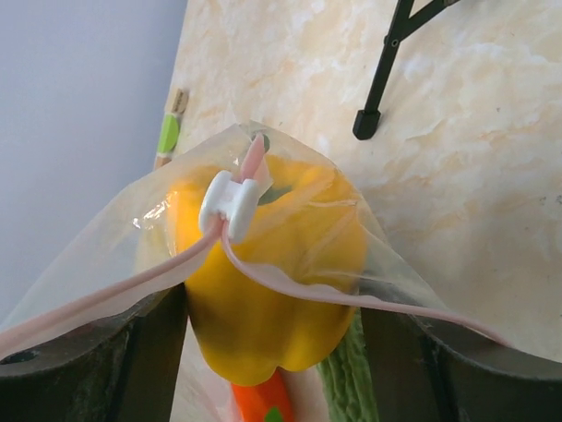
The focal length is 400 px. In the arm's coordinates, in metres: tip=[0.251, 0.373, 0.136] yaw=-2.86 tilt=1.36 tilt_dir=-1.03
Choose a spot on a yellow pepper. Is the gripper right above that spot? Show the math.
Yellow pepper: at (262, 330)
Spot straight below the gripper: (275, 279)
Gap right in the picture ≈ 0.006 m (as if seen from straight overhead; perspective puts the point's pixel left of the landing spot)
Gap up in the picture ≈ -0.019 m
Picture right, in the arm's axes = (cos(yaw), sin(yaw)) = (cos(-2.86), sin(-2.86)) = (-0.961, -0.278)
Picture up, in the arm's axes = (-sin(yaw), cos(yaw)) = (0.278, -0.961)
Move = gap right × picture right + gap up × picture up = 0.006 × (-0.961, -0.278) + (-0.019) × (0.278, -0.961) = (-0.011, 0.017) m
Goal = tip + move = (0.251, 0.373) + (-0.011, 0.017) = (0.240, 0.390) m
Distance to move = √((-0.011)² + 0.017²) = 0.02025 m
Lined up (within 0.02 m)? 0.02025 ≥ 0.02, so no
